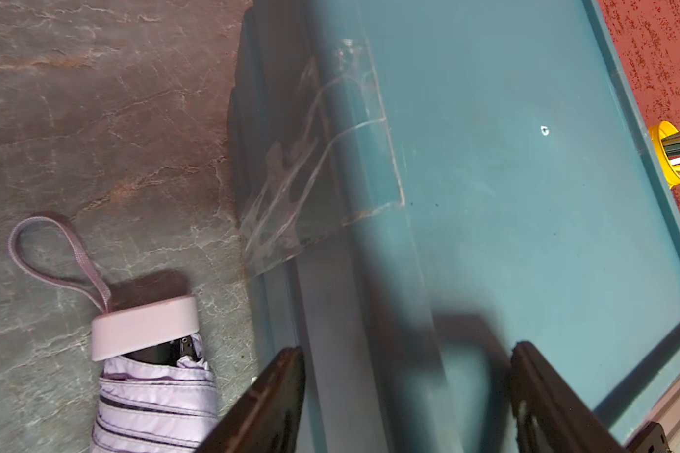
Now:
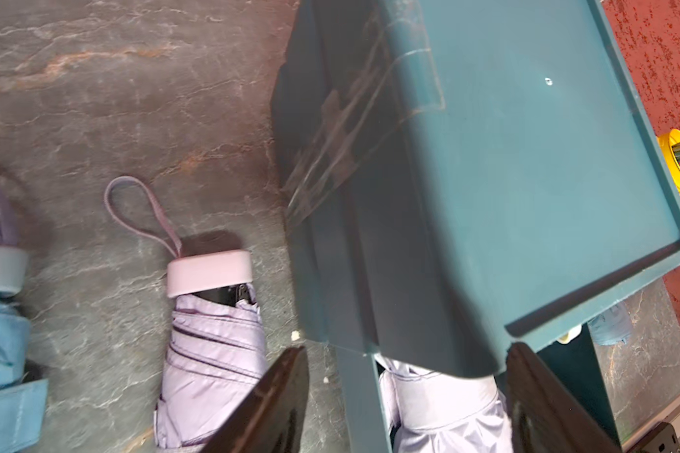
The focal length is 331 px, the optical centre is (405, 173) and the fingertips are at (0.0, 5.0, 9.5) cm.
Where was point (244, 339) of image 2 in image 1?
[187, 403]
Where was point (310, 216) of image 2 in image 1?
[262, 274]
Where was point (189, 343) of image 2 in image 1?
[119, 416]
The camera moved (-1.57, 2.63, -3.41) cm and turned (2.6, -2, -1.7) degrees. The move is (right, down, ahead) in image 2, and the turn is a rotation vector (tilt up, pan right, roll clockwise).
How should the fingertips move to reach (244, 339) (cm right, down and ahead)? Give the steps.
Match in image 1: (187, 403)
Lens distortion: small
Corrected for the turn = (187, 403) rotated by (-2.6, 2, 1.7) degrees = (190, 414)
Parallax in y = 414 - 339 = 75 px
Pixels from centre = 414 - 173 = 241 px
Depth = (focal length * move down - pixels from centre * move ahead) / parallax = (331 * 2.63 - 241 * (-3.41)) / 75 = (870.53 - (-821.81)) / 75 = 1692.34 / 75 = 22.6 cm
Right of the camera: about -11.0 cm
Down from the camera: about 10.6 cm
Offset = (right, down, depth) - fingertips = (-11.0, 10.6, 22.6) - (0.0, 5.0, 9.5) = (-11.0, 5.6, 13.1) cm
Between the fingers? no
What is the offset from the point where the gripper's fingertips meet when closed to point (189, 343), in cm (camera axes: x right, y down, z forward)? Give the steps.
Match in image 1: (119, 416)
Lens distortion: small
Corrected for the turn = (119, 416) rotated by (-2.6, 2, 1.7) degrees = (122, 424)
Parallax in y = 424 - 343 = 81 px
Pixels from centre = 424 - 173 = 251 px
Depth = (focal length * move down - pixels from centre * move ahead) / parallax = (331 * 2.63 - 251 * (-3.41)) / 81 = (870.53 - (-855.91)) / 81 = 1726.44 / 81 = 21.3 cm
Right of the camera: about -13.9 cm
Down from the camera: about 10.3 cm
Offset = (right, down, depth) - fingertips = (-13.9, 10.3, 21.3) - (0.0, 5.0, 9.5) = (-13.9, 5.3, 11.8) cm
Between the fingers? no
